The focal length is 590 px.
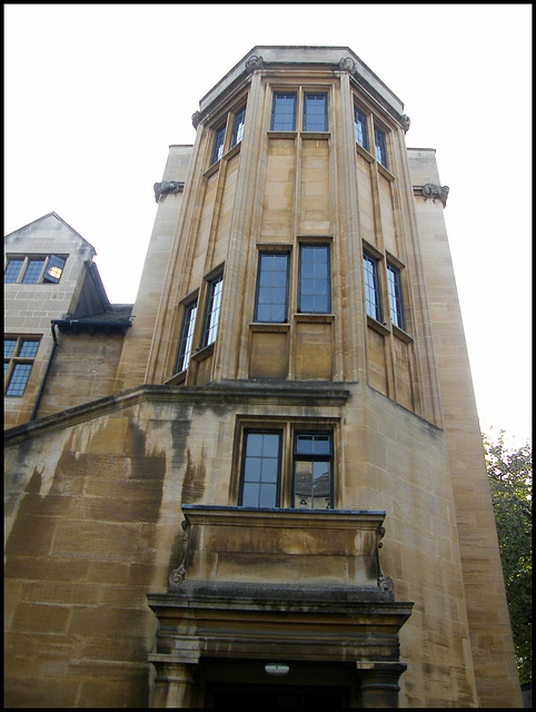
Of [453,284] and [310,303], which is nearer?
[310,303]

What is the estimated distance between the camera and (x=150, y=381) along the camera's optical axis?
13.3 metres

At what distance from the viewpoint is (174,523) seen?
374 inches

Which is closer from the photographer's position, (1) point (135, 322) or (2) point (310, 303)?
(2) point (310, 303)

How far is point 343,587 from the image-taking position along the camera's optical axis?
841 centimetres

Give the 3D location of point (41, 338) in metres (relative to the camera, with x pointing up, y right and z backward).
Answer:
(0.51, -6.72, -17.41)

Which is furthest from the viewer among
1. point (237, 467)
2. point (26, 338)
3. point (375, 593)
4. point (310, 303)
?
point (26, 338)

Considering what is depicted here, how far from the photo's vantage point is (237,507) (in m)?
8.91

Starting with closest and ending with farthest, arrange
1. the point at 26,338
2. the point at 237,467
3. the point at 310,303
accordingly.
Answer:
the point at 237,467
the point at 310,303
the point at 26,338

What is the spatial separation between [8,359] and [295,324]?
9458 millimetres

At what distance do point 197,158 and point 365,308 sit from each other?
8167mm

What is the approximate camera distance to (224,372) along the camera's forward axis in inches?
448

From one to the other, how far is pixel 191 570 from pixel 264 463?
2410 mm

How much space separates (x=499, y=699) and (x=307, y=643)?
5660 mm

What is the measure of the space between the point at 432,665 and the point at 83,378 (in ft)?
37.7

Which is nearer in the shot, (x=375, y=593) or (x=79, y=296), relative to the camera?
(x=375, y=593)

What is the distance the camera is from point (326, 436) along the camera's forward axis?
35.1 ft

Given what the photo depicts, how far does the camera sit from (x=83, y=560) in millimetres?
9203

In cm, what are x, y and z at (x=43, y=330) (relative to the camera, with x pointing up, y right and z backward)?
(75, -668, -1747)

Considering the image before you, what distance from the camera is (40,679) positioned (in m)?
8.30

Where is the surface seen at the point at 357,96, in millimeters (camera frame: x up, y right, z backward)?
(7647, 2636, -17266)

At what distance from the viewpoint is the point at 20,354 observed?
56.6 ft

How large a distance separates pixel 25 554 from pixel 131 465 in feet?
6.92
